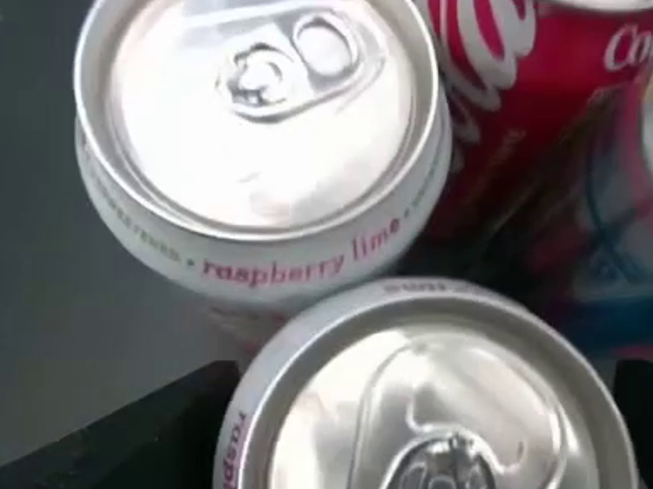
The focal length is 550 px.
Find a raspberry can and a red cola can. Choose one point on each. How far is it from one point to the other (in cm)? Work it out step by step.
Raspberry can: pixel (425, 439), depth ≈ 7.1 cm
Red cola can: pixel (508, 83), depth ≈ 10.8 cm
Offset across the image ≈ 6.4 cm
Depth offset = 10.8 − 7.1 = 3.7 cm
Straight-line distance = √(offset across the image² + depth offset²) = √(6.4² + 3.7²) = 7.4 cm
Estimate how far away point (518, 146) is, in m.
0.125
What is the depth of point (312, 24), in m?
0.082
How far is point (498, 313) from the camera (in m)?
0.076
